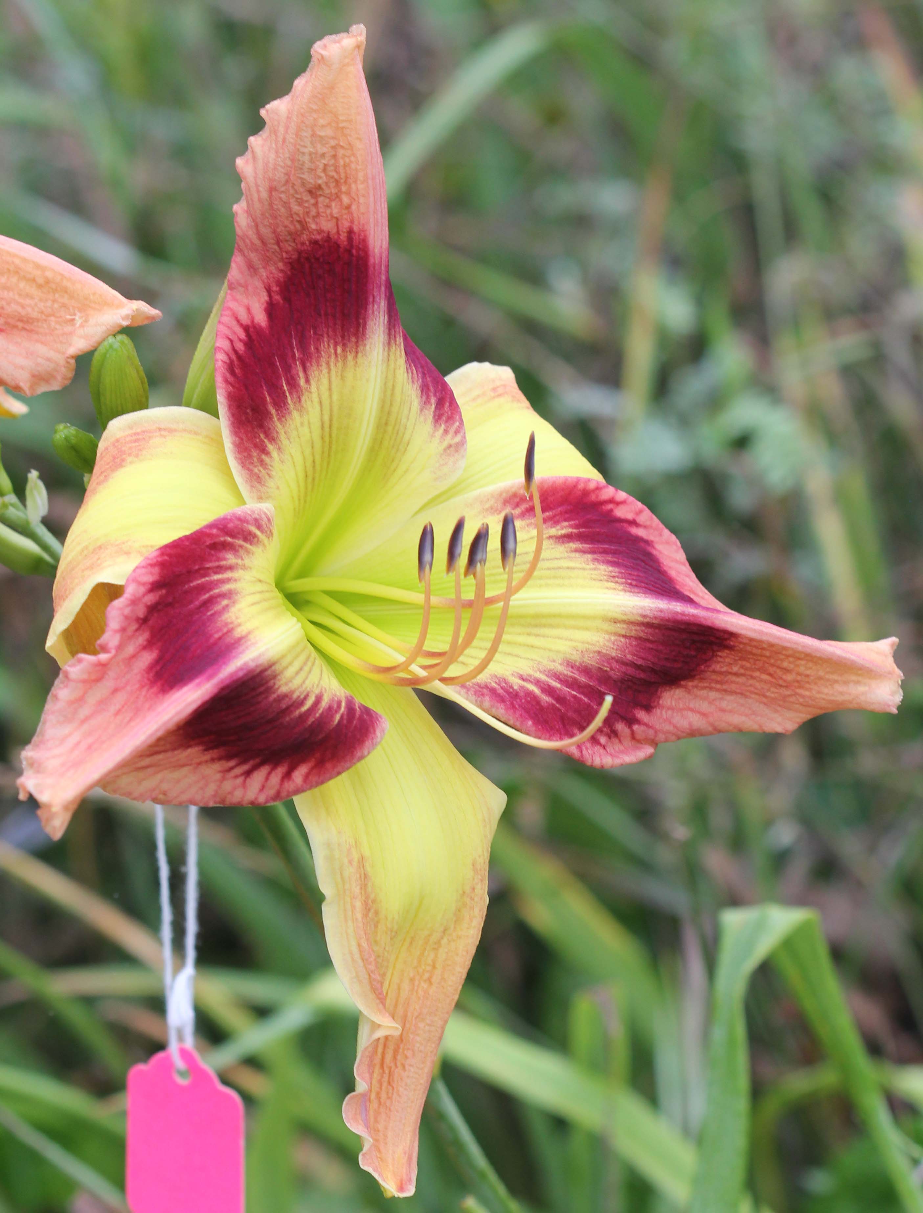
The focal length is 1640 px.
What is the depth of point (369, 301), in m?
0.257
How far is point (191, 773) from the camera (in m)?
0.229
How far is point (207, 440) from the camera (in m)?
0.253
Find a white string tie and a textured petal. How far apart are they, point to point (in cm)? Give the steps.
White string tie: pixel (186, 974), depth ≈ 27.3 cm
Textured petal: pixel (630, 633), depth ≈ 26.1 cm
Offset in the image plane ≈ 9.2 cm
Depth offset = 27.3 − 26.1 = 1.2 cm
Straight-line distance = √(offset in the image plane² + depth offset²) = √(9.2² + 1.2²) = 9.3 cm
